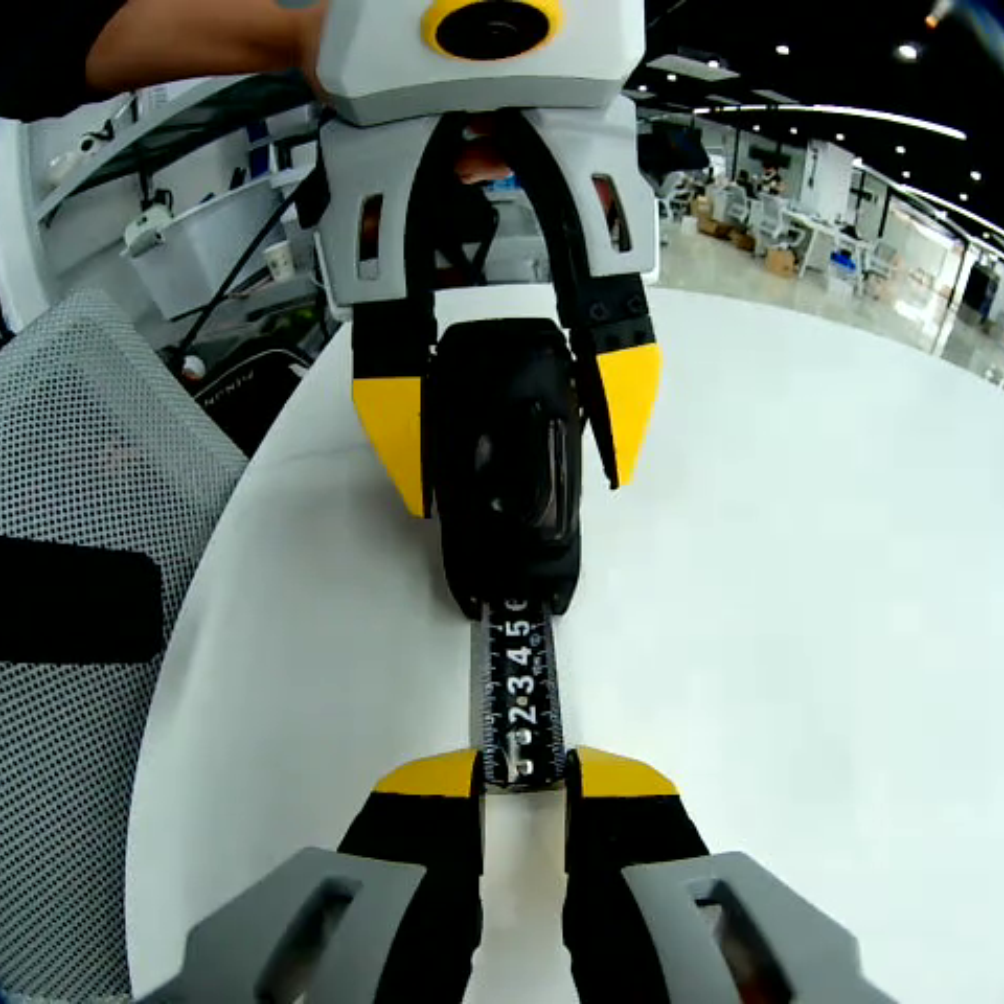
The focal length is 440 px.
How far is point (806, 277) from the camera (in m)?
2.934
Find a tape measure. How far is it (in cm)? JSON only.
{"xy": [523, 712], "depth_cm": 12.4}
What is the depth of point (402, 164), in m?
0.089
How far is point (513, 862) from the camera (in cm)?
10.6
